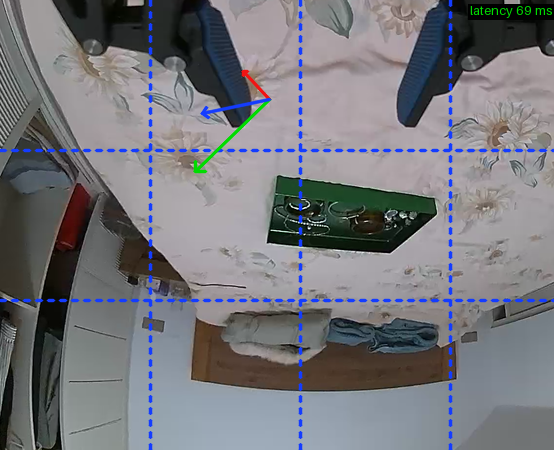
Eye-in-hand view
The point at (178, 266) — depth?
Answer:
About 1.07 m from the camera.
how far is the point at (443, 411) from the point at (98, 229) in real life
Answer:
Straight line: 2.59 m.
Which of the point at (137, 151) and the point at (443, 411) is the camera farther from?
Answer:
It's the point at (443, 411).
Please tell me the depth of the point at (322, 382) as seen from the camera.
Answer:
Around 1.77 m.
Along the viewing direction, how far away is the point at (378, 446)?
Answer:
Approximately 1.59 m.
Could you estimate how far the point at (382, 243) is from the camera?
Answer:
Roughly 0.69 m.
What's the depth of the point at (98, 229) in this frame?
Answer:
I'd say 1.47 m.
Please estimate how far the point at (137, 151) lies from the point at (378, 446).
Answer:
That's roughly 2.21 m.
